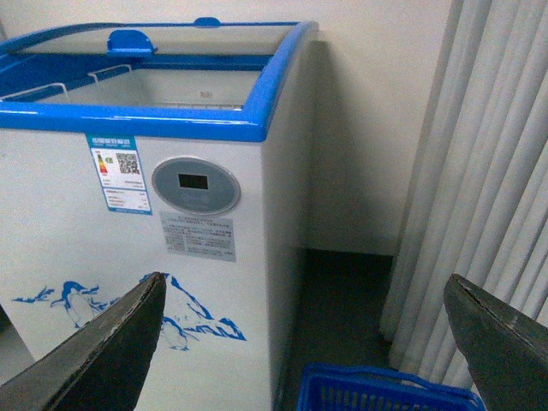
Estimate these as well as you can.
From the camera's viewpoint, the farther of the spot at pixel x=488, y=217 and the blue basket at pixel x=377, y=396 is the blue basket at pixel x=377, y=396.
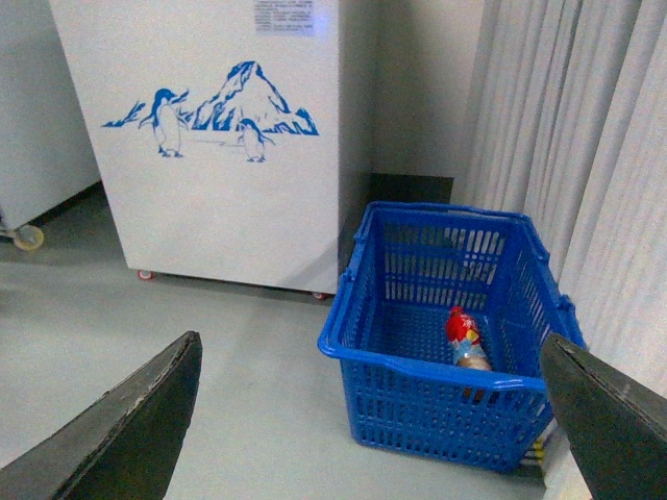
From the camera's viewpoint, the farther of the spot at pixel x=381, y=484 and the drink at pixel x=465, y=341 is the drink at pixel x=465, y=341.
